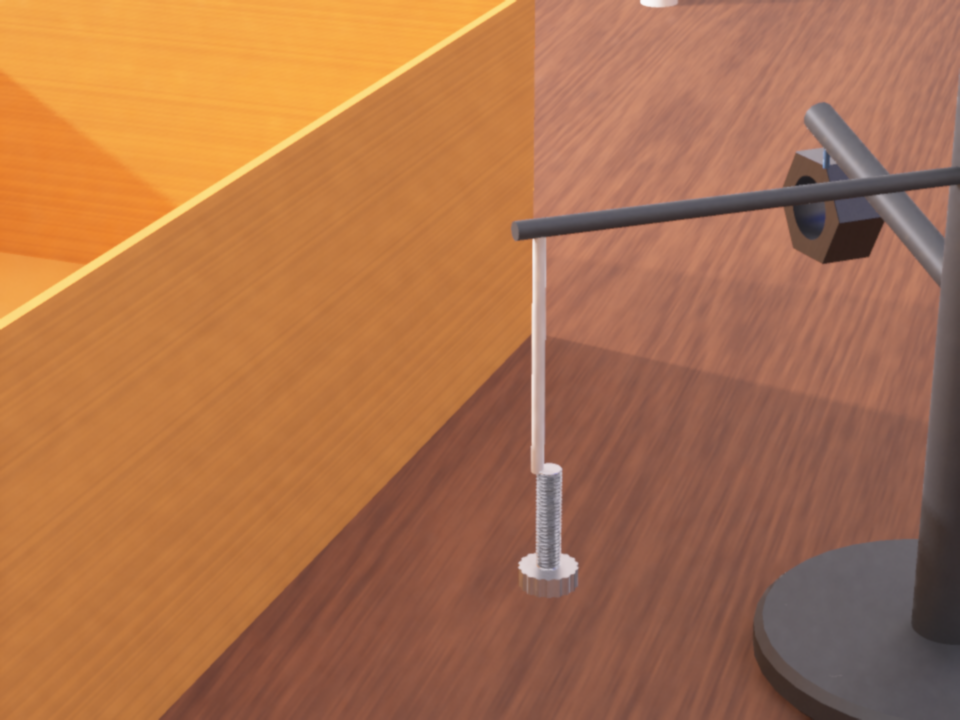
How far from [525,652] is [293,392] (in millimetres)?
129

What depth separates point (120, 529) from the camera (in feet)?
2.241

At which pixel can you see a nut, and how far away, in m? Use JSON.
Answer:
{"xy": [829, 220], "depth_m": 0.791}

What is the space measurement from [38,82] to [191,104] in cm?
8.8

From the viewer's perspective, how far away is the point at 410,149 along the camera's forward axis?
864mm

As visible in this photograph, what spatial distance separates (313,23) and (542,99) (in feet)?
1.349

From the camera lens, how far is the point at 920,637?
748 mm

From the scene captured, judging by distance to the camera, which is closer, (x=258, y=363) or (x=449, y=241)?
(x=258, y=363)

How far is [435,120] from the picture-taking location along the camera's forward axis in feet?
2.902

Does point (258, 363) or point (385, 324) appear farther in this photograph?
point (385, 324)

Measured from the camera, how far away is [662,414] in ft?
3.129

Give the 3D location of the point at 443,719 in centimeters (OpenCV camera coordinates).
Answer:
(-1.2, 12.2, 72.6)

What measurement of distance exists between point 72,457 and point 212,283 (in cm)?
9.5

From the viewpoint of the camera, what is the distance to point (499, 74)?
37.31 inches

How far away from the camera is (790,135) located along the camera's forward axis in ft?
4.385

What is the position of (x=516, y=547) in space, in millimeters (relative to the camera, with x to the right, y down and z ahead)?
(14, 74, 839)

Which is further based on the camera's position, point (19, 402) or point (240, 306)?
point (240, 306)

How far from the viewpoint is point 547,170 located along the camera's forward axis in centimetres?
127.4
